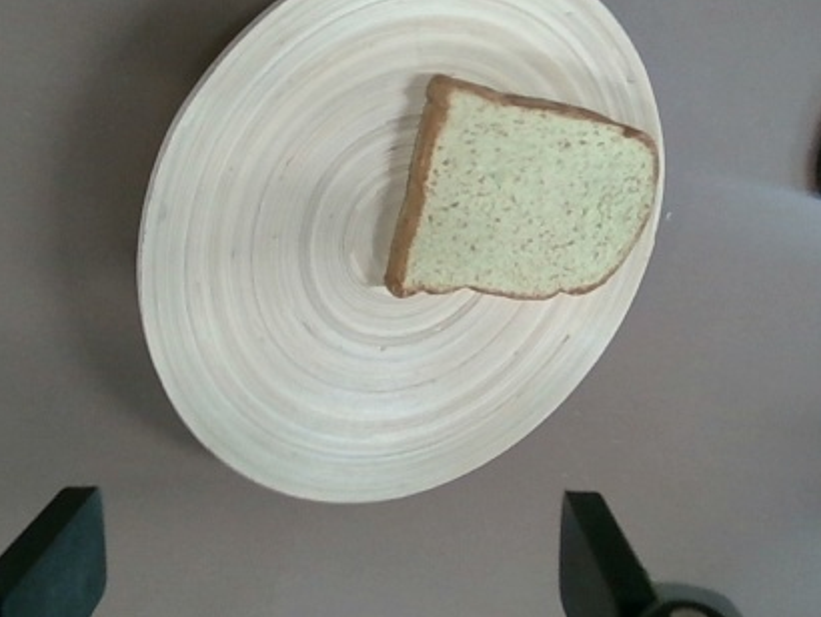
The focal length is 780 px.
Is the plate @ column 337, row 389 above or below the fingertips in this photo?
above
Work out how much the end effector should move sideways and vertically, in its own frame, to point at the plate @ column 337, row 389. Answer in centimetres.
left: 1.5 and down: 4.4
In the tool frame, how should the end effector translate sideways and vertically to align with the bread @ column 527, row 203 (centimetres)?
right: 9.0 and up: 6.1
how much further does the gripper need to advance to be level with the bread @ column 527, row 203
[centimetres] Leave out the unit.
26.6
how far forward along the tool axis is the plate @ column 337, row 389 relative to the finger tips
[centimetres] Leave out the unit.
26.9
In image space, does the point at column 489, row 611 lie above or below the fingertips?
below
